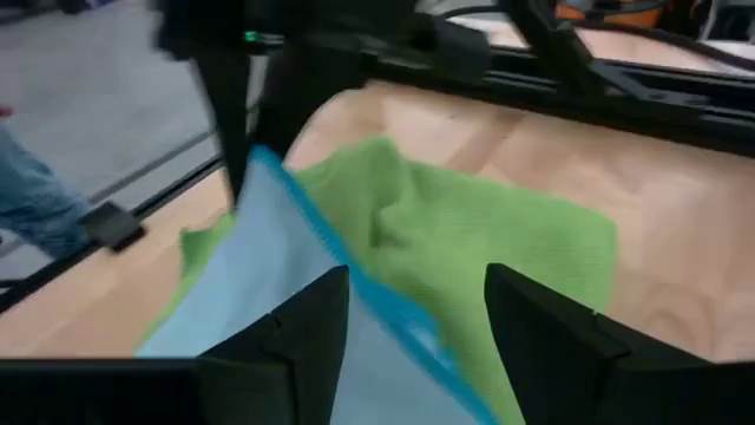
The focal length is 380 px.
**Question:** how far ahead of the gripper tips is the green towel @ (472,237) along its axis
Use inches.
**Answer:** 3.4

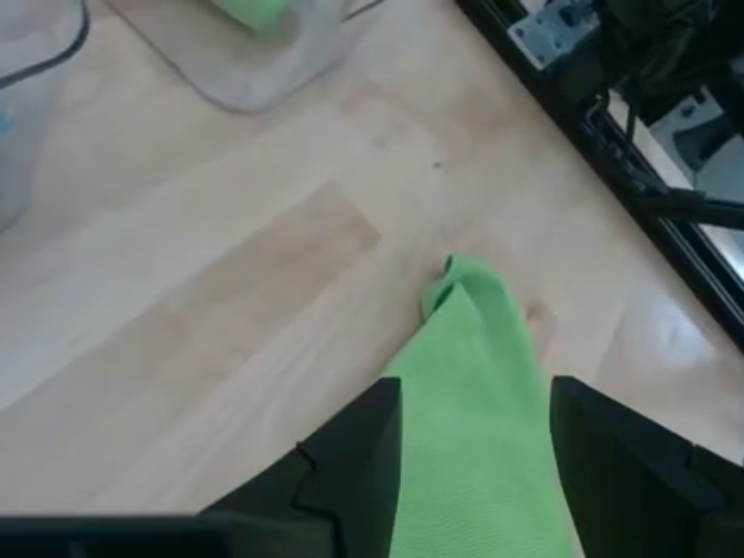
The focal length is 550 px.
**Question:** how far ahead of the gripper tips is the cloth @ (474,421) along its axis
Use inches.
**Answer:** 7.7

